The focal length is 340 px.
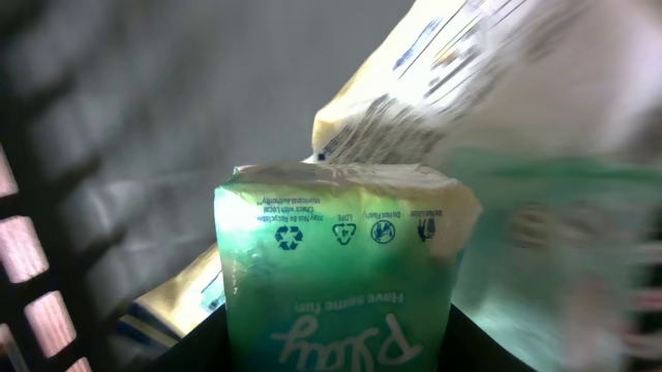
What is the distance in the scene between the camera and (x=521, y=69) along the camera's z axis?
0.11 metres

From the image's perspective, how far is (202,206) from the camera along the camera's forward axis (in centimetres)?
15.5

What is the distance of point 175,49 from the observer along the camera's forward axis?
138mm

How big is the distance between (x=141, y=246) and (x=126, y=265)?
1.2 centimetres

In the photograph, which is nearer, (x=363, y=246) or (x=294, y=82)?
(x=363, y=246)

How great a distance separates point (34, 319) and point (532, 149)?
0.672ft

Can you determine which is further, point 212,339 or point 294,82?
point 294,82

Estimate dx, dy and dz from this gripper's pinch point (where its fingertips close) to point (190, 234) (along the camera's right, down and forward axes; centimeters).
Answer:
(-6.7, -1.1, 6.3)

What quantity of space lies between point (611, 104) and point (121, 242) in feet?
0.67

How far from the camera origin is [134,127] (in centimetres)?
14.5

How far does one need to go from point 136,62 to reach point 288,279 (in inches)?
5.02

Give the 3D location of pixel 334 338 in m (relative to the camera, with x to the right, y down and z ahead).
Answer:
(0.000, 0.029, 0.063)

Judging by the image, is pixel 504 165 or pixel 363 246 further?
pixel 504 165

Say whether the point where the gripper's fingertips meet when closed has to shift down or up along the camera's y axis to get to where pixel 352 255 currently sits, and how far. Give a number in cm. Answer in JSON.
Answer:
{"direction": "up", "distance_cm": 2.1}

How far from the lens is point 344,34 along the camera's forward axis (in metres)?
0.14

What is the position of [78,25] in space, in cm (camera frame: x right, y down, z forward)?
(-10.3, -6.5, 13.4)

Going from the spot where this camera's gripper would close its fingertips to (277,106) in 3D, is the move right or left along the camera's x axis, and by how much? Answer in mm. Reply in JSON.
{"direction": "left", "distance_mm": 23}

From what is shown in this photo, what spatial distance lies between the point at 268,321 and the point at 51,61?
0.489 ft

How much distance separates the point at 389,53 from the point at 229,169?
0.276ft

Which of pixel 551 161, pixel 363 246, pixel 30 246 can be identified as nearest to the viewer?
pixel 363 246

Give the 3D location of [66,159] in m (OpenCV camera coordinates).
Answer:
(-0.117, -0.012, 0.146)

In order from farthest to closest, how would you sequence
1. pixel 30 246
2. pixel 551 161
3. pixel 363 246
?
1. pixel 30 246
2. pixel 551 161
3. pixel 363 246

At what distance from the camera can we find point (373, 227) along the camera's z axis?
60 millimetres

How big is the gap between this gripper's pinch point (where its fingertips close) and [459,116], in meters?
0.08

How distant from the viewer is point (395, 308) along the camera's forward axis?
0.207ft

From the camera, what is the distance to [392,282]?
2.46 inches

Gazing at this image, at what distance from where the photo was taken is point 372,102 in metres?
0.12
